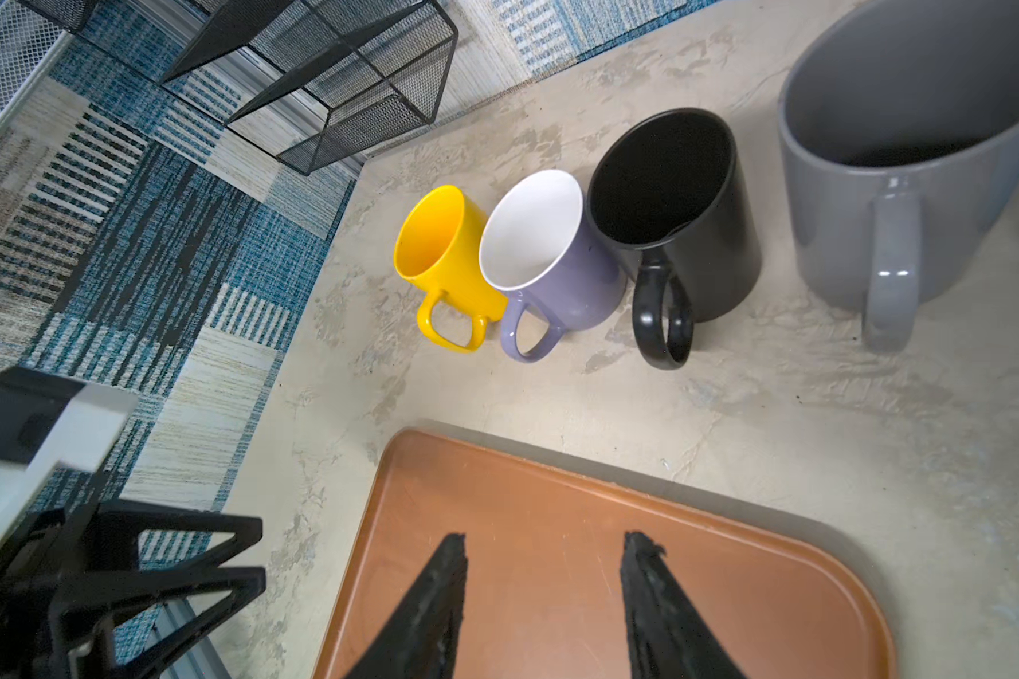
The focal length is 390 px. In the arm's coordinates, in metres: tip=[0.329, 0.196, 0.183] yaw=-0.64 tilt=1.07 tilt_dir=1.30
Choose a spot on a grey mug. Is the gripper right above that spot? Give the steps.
Grey mug: at (926, 94)
Spot straight below the gripper: (702, 559)
Gap right in the picture: about 0.146 m
Gap up in the picture: about 0.169 m
Picture right, in the arm's axes = (cos(yaw), sin(yaw)) = (cos(-0.64), sin(-0.64)) = (0.802, -0.597)
Picture up, in the arm's axes = (-sin(yaw), cos(yaw)) = (0.597, 0.802)
Move = gap right * picture right + gap up * picture up = 0.146 * (0.802, -0.597) + 0.169 * (0.597, 0.802) = (0.218, 0.048) m
Target = tip + move = (0.329, 0.196) + (0.218, 0.048) = (0.547, 0.244) m
Length of the move = sqrt(0.218^2 + 0.048^2) = 0.223 m
Lined up (within 0.02 m)? 0.223 >= 0.02, so no
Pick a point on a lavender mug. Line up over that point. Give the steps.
Lavender mug: at (521, 239)
Spot straight below the gripper: (702, 559)
Gap right in the picture: about -0.085 m
Gap up in the picture: about 0.215 m
Picture right, in the arm's axes = (cos(yaw), sin(yaw)) = (cos(-0.64), sin(-0.64)) = (0.802, -0.597)
Picture up, in the arm's axes = (-sin(yaw), cos(yaw)) = (0.597, 0.802)
Move = gap right * picture right + gap up * picture up = -0.085 * (0.802, -0.597) + 0.215 * (0.597, 0.802) = (0.060, 0.223) m
Target = tip + move = (0.329, 0.196) + (0.060, 0.223) = (0.389, 0.419) m
Length of the move = sqrt(0.060^2 + 0.223^2) = 0.231 m
Lined up before moving (within 0.02 m)? 0.231 >= 0.02, so no
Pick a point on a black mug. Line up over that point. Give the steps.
Black mug: at (666, 208)
Spot straight below the gripper: (702, 559)
Gap right in the picture: about 0.024 m (measured parallel to the ground, though from here the point appears left of the landing spot)
Gap up in the picture: about 0.205 m
Picture right, in the arm's axes = (cos(yaw), sin(yaw)) = (cos(-0.64), sin(-0.64)) = (0.802, -0.597)
Picture up, in the arm's axes = (-sin(yaw), cos(yaw)) = (0.597, 0.802)
Move = gap right * picture right + gap up * picture up = 0.024 * (0.802, -0.597) + 0.205 * (0.597, 0.802) = (0.142, 0.150) m
Target = tip + move = (0.329, 0.196) + (0.142, 0.150) = (0.471, 0.346) m
Length of the move = sqrt(0.142^2 + 0.150^2) = 0.207 m
Lined up before moving (within 0.02 m)? 0.207 >= 0.02, so no
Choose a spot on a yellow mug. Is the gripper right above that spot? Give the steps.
Yellow mug: at (437, 266)
Spot straight below the gripper: (702, 559)
Gap right in the picture: about -0.134 m
Gap up in the picture: about 0.185 m
Picture right, in the arm's axes = (cos(yaw), sin(yaw)) = (cos(-0.64), sin(-0.64)) = (0.802, -0.597)
Picture up, in the arm's axes = (-sin(yaw), cos(yaw)) = (0.597, 0.802)
Move = gap right * picture right + gap up * picture up = -0.134 * (0.802, -0.597) + 0.185 * (0.597, 0.802) = (0.003, 0.228) m
Target = tip + move = (0.329, 0.196) + (0.003, 0.228) = (0.332, 0.424) m
Length of the move = sqrt(0.003^2 + 0.228^2) = 0.228 m
Lined up (within 0.02 m)? 0.228 >= 0.02, so no
